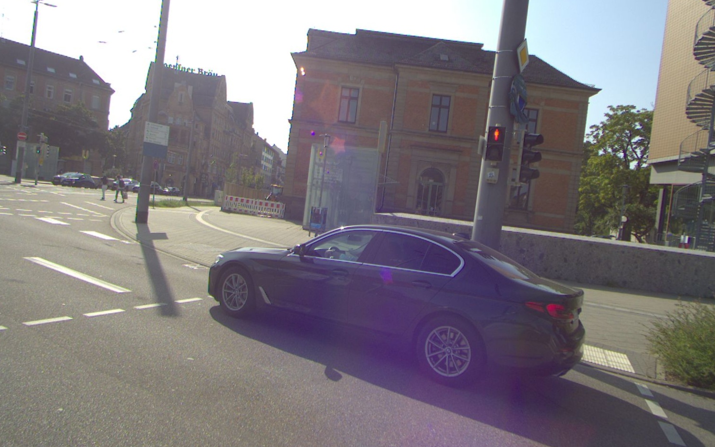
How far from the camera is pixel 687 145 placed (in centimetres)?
3383

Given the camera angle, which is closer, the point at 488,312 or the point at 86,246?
the point at 488,312

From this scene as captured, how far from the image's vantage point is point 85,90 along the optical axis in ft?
248

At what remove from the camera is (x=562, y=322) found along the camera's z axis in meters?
4.30

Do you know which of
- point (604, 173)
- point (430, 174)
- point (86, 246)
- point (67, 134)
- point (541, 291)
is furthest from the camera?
point (67, 134)

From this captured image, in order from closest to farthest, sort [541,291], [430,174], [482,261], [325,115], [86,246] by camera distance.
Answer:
[541,291], [482,261], [86,246], [325,115], [430,174]

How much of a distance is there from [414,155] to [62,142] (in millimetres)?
60862

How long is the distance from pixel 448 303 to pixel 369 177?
18548 millimetres

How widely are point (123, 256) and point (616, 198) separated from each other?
67.5 metres

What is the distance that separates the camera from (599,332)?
475 centimetres

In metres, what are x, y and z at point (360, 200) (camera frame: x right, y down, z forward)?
(0.14, -1.10, 23.18)

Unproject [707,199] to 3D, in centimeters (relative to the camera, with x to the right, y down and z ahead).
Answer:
(2042, -137, 2815)

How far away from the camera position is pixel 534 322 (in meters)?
4.36

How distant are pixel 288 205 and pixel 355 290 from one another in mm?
27526

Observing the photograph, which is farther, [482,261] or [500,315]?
[482,261]

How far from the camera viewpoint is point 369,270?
17.2 feet

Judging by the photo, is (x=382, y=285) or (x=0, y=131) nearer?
(x=382, y=285)

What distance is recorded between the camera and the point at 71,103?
7472 centimetres

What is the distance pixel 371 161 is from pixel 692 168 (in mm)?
21029

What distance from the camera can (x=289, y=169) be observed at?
32.1 m

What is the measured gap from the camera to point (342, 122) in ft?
106

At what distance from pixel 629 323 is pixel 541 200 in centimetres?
2449

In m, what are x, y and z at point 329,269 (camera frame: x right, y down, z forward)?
(-0.32, 0.52, 5.43)
